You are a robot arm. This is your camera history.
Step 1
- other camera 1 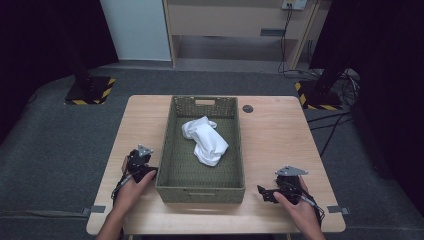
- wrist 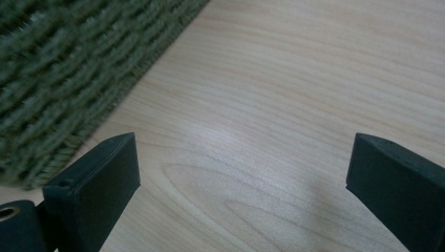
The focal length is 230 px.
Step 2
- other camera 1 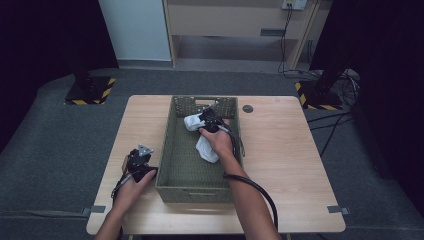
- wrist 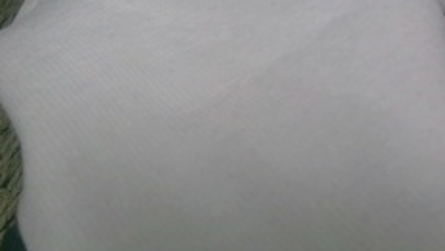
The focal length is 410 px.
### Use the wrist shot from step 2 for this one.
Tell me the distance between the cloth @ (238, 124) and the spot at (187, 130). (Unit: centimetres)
0.7cm

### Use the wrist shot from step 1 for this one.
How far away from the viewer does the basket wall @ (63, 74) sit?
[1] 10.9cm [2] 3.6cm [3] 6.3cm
1

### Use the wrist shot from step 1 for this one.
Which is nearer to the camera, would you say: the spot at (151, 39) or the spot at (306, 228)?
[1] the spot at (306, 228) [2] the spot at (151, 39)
1

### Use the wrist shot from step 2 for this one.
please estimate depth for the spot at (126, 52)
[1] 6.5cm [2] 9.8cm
1

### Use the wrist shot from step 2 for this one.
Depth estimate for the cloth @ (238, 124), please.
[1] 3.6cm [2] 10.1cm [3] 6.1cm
3

